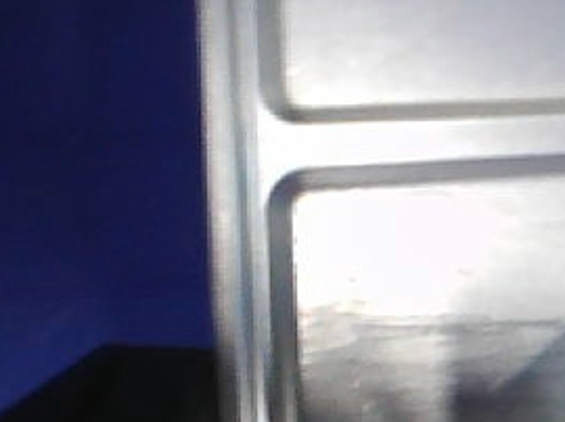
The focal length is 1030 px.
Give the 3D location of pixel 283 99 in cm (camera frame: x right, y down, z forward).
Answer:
(0.0, -1.3, 12.3)

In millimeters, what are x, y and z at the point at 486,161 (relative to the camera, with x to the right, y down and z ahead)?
(26, -6, 128)

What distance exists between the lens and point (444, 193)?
0.421 feet

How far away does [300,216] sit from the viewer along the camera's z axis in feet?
0.41

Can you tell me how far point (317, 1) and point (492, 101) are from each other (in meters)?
0.03

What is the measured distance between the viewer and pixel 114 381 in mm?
110

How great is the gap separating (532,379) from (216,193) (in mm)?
48

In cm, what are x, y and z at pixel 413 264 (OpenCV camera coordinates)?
(1.6, 0.7, 12.8)

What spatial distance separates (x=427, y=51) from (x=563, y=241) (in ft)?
0.10

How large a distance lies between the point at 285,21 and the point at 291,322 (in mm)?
36

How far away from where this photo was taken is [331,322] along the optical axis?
127 millimetres

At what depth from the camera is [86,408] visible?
10.5 centimetres

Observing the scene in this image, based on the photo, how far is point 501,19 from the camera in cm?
12.5

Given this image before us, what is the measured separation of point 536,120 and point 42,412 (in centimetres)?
6.8

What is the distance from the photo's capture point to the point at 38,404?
4.13 inches

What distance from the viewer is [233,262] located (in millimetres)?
121

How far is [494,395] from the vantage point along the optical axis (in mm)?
131

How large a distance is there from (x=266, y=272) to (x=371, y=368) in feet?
0.06
